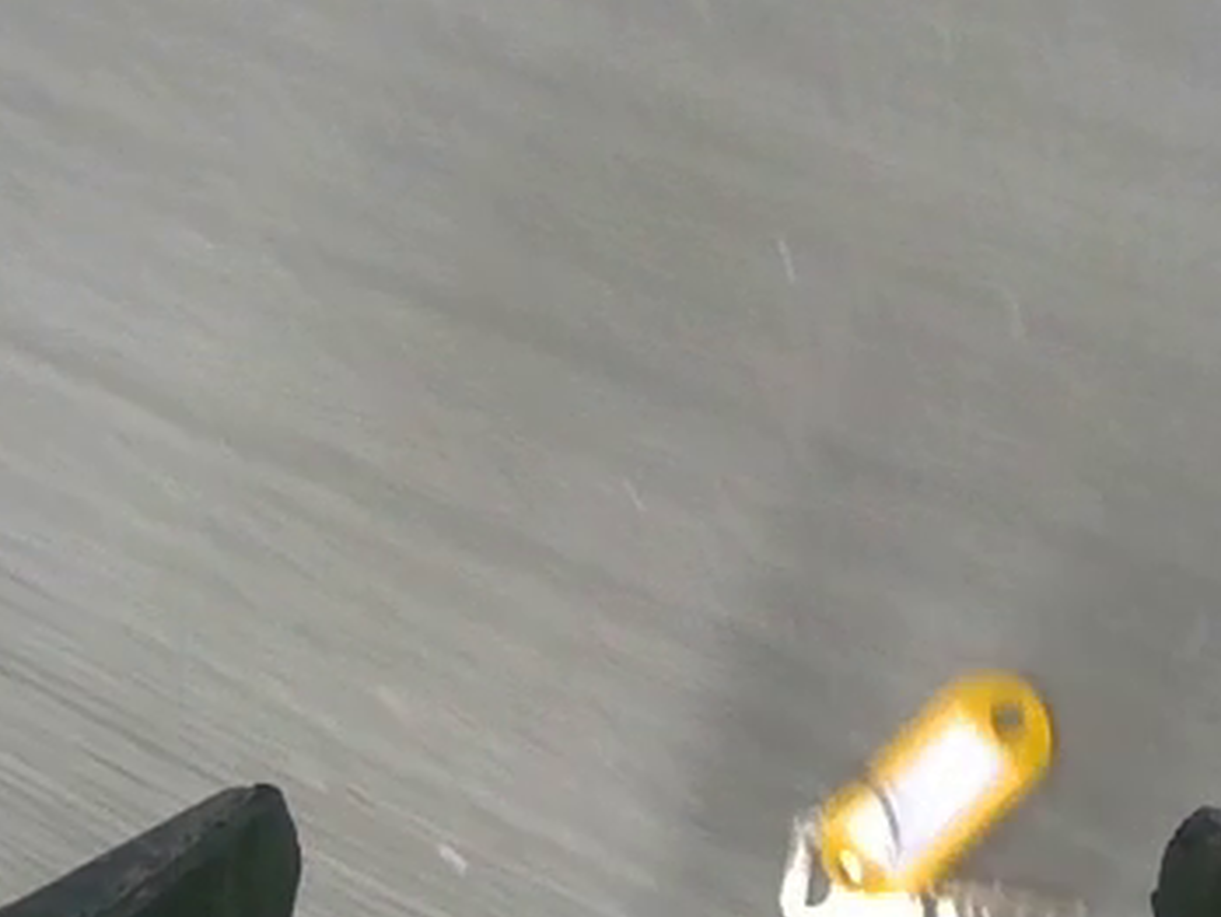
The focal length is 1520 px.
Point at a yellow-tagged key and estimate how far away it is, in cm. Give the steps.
Location: (956, 771)
Endpoints: (841, 882), (1034, 694)
Apparent size = sqrt((1034 - 841)**2 + (882 - 694)**2) = 269 px
True size ~ 4.9 cm
Depth = focal length * true size / apparent size = 1520 * 4.9 / 269 = 27.7 cm
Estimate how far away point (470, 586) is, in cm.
30.0
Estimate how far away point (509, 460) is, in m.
0.300
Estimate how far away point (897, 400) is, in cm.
28.4
